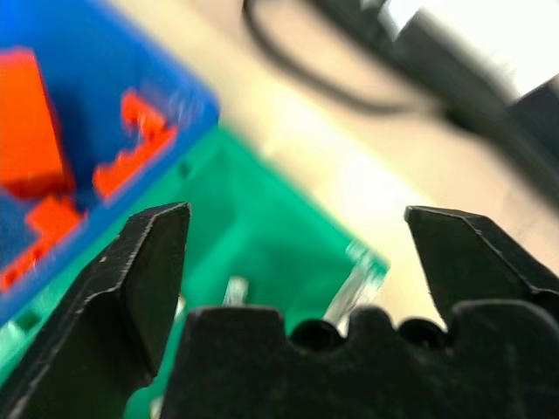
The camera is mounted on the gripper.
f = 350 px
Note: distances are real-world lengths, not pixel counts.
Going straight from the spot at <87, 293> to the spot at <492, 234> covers 78 mm.
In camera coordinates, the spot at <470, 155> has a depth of 305 mm.
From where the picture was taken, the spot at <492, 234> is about 71 mm away.
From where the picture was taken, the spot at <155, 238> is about 72 mm away.
